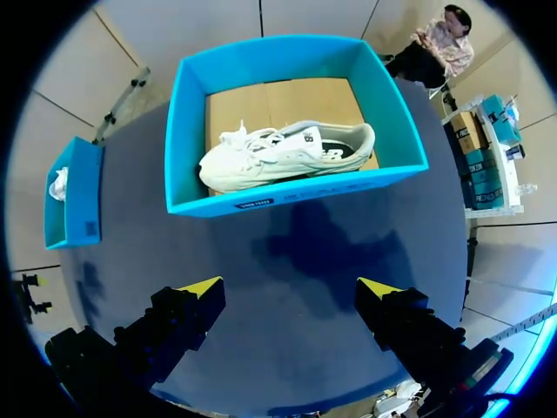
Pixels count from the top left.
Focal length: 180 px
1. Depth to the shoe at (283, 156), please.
About 0.234 m.
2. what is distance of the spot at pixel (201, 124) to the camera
About 0.318 m.
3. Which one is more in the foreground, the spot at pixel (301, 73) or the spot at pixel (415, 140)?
The spot at pixel (415, 140).
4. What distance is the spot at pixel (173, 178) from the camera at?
About 0.206 m.
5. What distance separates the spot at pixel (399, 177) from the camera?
About 0.250 m.
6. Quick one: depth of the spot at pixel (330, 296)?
About 0.333 m.
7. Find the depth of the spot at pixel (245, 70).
About 0.295 m.
